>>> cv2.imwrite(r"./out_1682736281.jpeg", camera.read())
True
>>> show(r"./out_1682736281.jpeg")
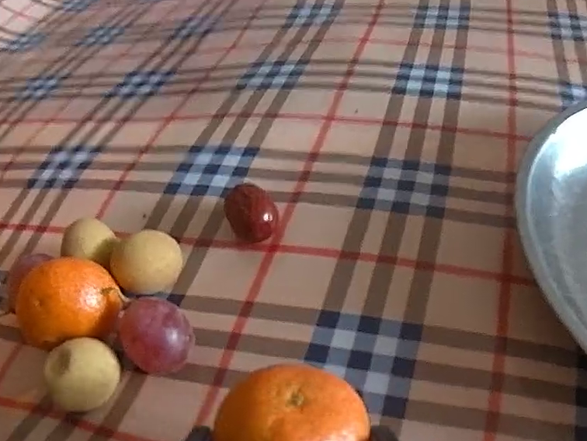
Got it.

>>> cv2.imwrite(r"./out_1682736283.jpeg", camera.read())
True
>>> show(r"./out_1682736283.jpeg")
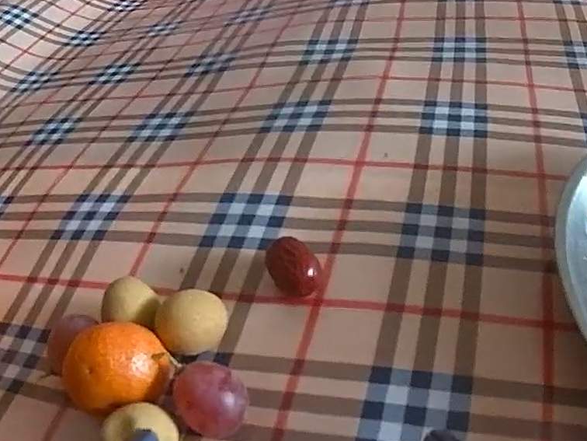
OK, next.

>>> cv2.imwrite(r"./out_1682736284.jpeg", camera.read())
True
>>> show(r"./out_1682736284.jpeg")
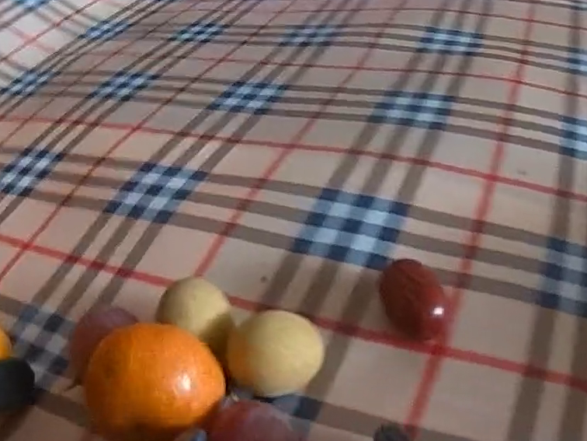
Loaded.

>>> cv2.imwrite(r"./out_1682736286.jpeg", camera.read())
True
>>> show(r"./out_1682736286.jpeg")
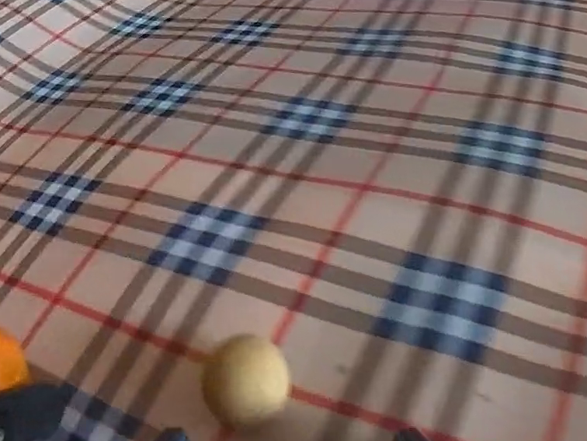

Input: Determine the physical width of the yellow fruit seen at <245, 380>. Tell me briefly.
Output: Something like 2.8 cm.
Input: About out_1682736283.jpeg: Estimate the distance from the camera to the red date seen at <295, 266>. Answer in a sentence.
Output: It's 24.9 cm away.
